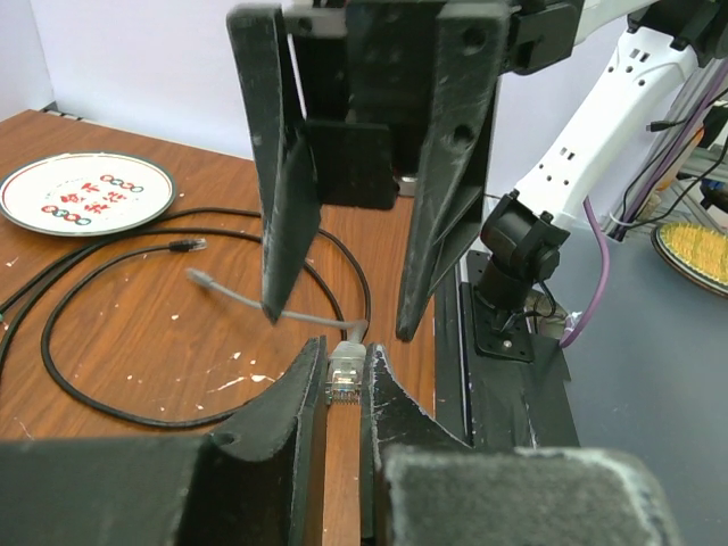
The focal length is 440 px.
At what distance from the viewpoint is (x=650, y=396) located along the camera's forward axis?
510mm

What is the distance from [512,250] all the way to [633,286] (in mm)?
309

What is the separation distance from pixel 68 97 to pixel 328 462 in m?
0.808

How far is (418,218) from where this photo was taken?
6.65 inches

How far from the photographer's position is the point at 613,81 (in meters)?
0.424

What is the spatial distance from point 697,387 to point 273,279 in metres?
0.579

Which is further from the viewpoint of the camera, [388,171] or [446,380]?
[446,380]

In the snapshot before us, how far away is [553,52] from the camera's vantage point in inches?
7.21

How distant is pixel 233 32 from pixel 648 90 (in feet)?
1.299

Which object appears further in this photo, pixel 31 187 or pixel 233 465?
pixel 31 187

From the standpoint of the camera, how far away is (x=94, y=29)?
0.710 meters

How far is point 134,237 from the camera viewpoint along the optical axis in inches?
21.61

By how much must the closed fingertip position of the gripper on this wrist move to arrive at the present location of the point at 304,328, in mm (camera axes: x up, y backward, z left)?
(-33, -346, 66)

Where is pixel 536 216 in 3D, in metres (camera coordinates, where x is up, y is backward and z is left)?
(0.065, -0.479, -0.179)

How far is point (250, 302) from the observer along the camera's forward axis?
1.652ft

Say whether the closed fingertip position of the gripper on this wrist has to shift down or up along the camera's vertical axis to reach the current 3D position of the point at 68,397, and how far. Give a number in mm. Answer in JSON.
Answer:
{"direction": "down", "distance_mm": 80}

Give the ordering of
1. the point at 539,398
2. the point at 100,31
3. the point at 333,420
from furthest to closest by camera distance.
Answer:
the point at 100,31, the point at 539,398, the point at 333,420

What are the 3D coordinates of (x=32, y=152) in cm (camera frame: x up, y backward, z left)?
(18.1, -64.3, 49.7)

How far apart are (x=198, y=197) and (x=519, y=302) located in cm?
46.8

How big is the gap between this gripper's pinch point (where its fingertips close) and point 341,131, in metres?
0.103

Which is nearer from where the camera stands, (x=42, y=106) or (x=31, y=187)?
(x=31, y=187)

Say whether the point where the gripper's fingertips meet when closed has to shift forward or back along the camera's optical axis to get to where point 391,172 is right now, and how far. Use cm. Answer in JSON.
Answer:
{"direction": "forward", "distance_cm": 6.1}

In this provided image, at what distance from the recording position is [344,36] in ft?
0.571

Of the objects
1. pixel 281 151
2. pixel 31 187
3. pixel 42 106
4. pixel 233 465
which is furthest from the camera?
pixel 42 106

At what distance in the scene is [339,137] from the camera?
20.2 cm

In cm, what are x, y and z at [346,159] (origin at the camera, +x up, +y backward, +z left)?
(5.5, -21.0, 1.2)

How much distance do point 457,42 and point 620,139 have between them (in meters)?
0.356
